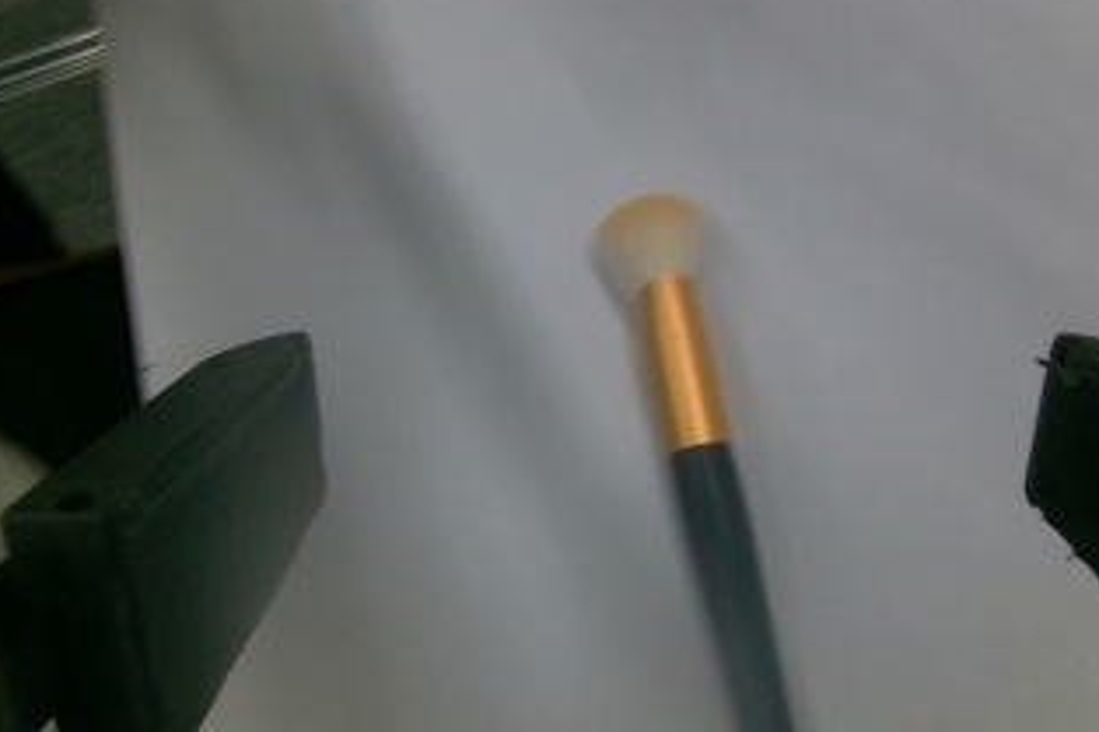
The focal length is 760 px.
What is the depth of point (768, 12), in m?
0.278
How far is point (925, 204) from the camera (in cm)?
23.8
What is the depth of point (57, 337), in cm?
33.8
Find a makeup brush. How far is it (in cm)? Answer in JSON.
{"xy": [652, 225], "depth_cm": 21.1}
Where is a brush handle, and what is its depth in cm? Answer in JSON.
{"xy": [712, 499], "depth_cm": 18.7}
